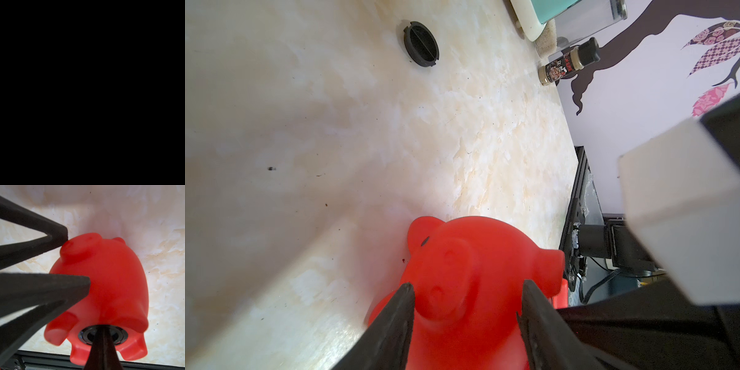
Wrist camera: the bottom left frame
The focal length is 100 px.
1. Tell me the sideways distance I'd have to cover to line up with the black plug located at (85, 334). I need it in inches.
left: 0.6 inches
